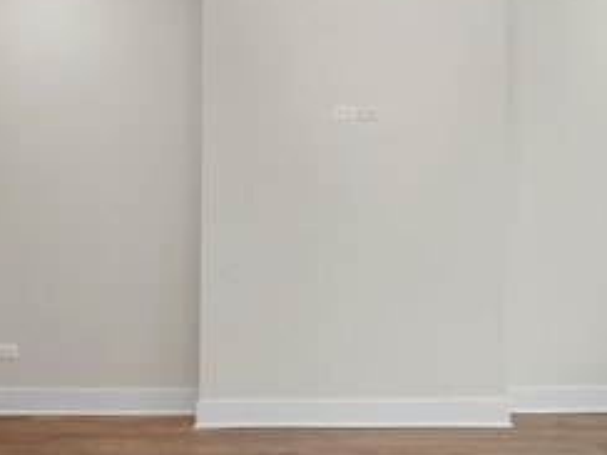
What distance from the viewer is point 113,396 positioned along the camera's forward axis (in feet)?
13.1

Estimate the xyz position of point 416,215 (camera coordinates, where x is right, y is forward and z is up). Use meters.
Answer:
(0.67, 3.55, 0.08)

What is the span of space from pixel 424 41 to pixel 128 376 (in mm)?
2680

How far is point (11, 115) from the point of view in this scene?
13.3 feet

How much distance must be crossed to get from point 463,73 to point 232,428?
7.87 ft

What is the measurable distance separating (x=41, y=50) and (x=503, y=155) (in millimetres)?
2860

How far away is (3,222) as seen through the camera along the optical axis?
408cm

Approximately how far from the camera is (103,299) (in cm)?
402

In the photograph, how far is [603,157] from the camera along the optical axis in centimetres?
362

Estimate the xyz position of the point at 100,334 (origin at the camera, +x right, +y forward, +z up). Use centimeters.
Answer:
(-120, 403, -65)

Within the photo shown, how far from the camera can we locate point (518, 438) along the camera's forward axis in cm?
327

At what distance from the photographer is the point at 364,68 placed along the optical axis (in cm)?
355

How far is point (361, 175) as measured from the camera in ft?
11.7

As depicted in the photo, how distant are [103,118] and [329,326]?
1.88 metres

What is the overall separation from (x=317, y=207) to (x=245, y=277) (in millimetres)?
572

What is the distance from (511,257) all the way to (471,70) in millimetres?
1146

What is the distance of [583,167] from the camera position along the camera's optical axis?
3640 mm

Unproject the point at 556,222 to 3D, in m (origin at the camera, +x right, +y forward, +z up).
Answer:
(1.56, 3.67, 0.03)
